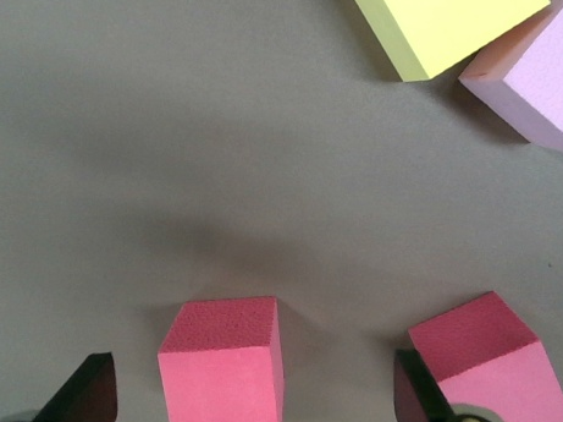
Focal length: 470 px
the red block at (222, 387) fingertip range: 9.7 centimetres
